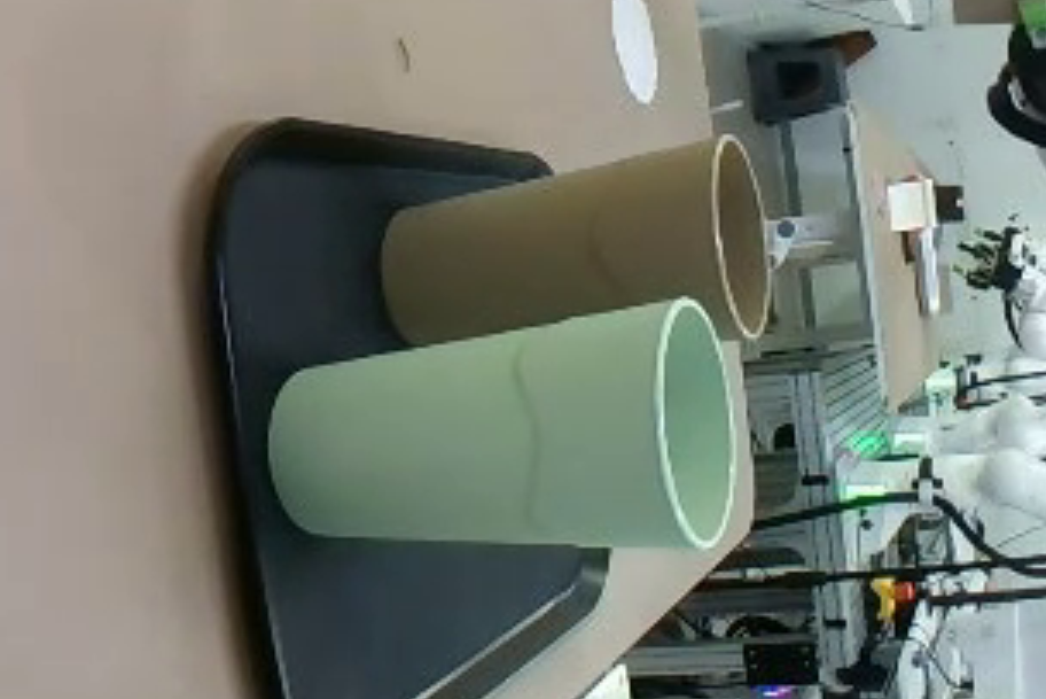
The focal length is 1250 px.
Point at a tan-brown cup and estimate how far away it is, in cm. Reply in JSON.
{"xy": [662, 225], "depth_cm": 47.9}
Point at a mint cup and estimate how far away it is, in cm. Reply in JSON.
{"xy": [583, 432], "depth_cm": 38.6}
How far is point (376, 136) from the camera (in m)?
0.516
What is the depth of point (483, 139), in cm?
68.6
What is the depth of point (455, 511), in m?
0.413
